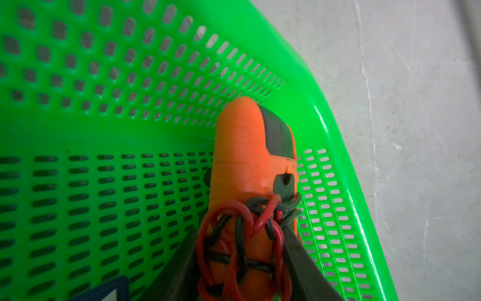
I need the approach-axis distance from the fingertips to the green basket @ (x=121, y=76). Use mm.
23 mm more.
Tool frame: the green basket @ (x=121, y=76)'s up/down offset from the tool axis, in mm?
Offset is 78 mm up.
Should you shift left or right to be lined up with the green basket @ (x=121, y=76)?
Left.
